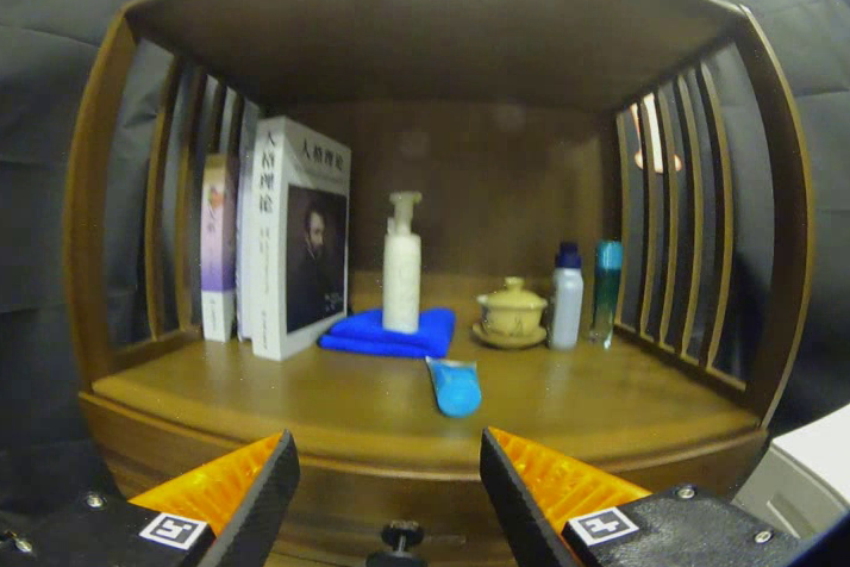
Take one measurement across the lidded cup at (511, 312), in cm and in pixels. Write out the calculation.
True span ~ 7.2 cm
Edges: (479, 311), (544, 314)
Span in the image = sqrt((544 - 479)**2 + (314 - 311)**2) = 65 px
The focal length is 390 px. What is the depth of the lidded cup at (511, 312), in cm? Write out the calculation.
Distance from the camera = focal length * true span / span in the image = 390 * 7.2 / 65 = 43.2 cm
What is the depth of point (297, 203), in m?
0.370
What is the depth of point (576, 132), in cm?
48.5
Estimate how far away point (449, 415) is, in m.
0.252
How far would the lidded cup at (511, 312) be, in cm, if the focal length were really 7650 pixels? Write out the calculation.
Distance from the camera = focal length * true span / span in the image = 7650 * 7.2 / 65 = 847.4 cm
